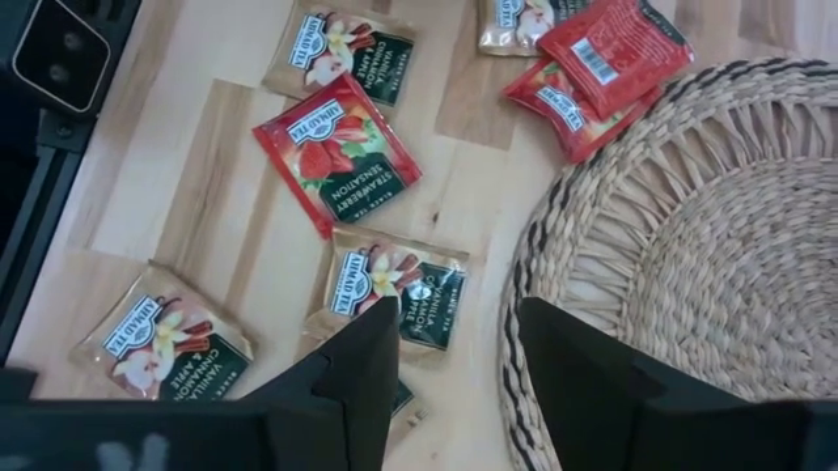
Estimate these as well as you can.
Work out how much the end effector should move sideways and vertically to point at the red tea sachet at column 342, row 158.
0.054 m to the left; 0.015 m up

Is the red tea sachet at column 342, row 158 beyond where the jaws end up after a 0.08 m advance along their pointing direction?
Yes

